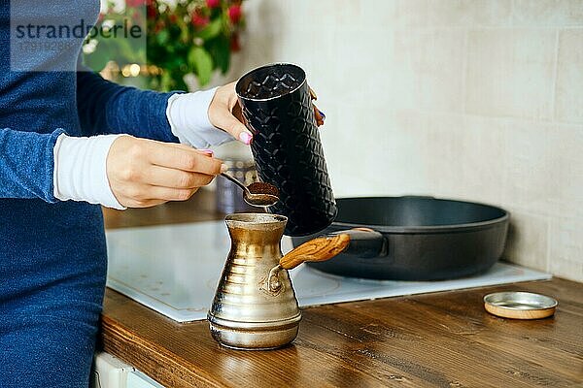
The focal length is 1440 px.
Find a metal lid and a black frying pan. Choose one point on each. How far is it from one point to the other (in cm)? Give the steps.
Metal lid: pixel (520, 305), depth ≈ 170.9 cm
Black frying pan: pixel (417, 238), depth ≈ 176.0 cm
Offset in the image plane ≈ 14.2 cm
Depth offset = 176.0 − 170.9 = 5.1 cm
Distance = √(offset in the image plane² + depth offset²) = √(14.2² + 5.1²) = 15.1 cm
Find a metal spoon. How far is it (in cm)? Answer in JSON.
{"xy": [257, 192], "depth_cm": 154.6}
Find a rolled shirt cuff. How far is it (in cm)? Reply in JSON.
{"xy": [84, 170], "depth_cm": 144.5}
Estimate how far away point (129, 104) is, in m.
1.823
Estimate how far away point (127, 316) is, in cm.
166.4
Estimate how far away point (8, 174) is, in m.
1.472
